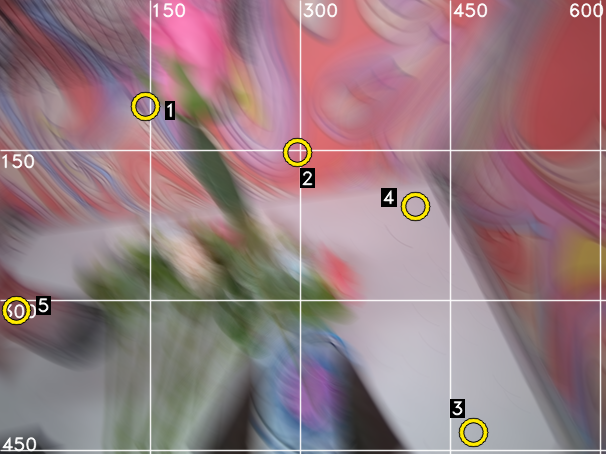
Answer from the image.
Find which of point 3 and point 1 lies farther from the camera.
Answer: Point 1 is further away.
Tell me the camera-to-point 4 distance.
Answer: Roughly 0.603 m from the viewpoint.
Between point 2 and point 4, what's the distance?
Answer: Around 0.305 m, point to point.
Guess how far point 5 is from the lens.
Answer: It's roughly 0.365 m from the lens.
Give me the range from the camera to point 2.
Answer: That's 0.621 m.
